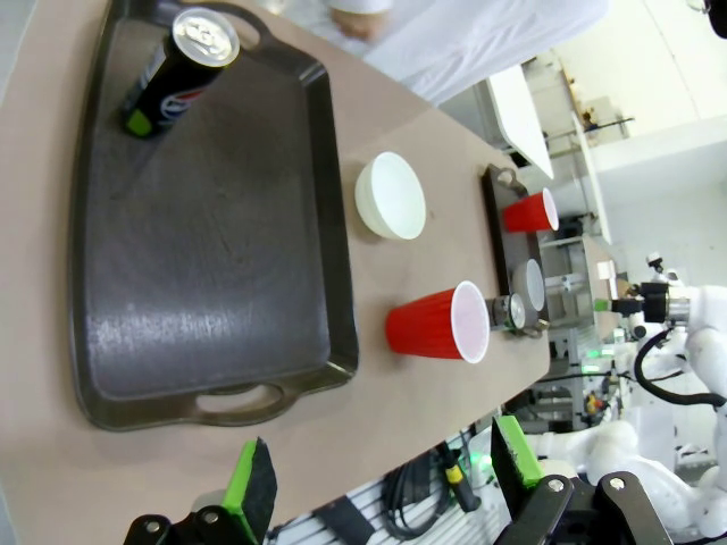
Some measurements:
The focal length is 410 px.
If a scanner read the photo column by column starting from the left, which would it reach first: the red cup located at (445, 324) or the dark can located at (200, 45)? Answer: The dark can.
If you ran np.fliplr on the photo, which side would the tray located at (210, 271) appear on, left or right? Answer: Right.
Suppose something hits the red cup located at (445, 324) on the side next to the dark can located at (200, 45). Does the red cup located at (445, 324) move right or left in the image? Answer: Right.
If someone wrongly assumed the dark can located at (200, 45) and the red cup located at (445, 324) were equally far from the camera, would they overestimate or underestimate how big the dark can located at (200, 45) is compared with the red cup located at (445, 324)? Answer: Overestimate.
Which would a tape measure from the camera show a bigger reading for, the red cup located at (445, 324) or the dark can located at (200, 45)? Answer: The red cup.
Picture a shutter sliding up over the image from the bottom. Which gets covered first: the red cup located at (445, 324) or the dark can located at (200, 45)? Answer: The red cup.
